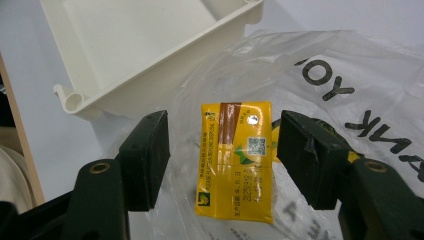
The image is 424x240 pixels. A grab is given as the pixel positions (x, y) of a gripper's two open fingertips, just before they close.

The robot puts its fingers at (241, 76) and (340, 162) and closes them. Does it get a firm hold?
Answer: No

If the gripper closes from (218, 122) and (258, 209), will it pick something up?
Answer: No

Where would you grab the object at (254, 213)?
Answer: [[191, 160], [286, 164]]

